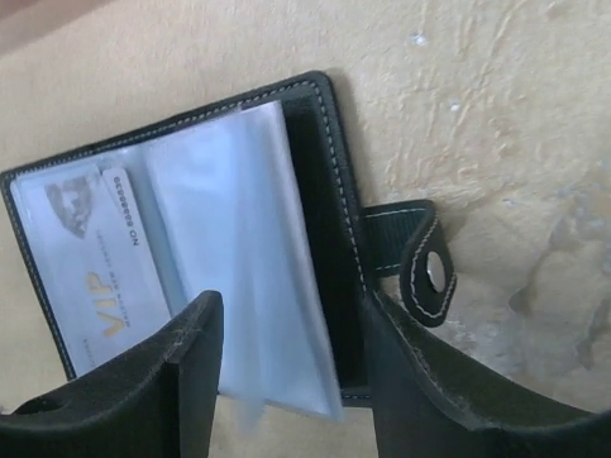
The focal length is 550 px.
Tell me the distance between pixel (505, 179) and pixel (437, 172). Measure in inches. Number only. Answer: 0.7
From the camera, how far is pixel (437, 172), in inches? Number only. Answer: 6.0
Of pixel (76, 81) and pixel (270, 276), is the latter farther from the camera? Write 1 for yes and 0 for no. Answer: 0
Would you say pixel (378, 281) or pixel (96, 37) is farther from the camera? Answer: pixel (96, 37)
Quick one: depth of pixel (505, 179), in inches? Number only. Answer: 5.7
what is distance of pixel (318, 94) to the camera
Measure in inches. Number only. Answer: 6.1
